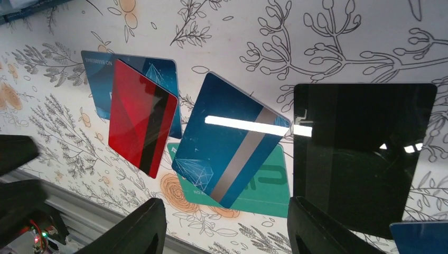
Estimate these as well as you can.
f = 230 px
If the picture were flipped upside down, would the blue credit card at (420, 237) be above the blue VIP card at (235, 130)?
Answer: Yes
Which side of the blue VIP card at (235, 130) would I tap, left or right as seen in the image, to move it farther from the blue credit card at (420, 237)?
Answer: Right
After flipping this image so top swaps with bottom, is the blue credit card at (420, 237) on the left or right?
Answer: Right
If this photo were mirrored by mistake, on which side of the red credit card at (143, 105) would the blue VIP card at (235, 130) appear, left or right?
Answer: Left
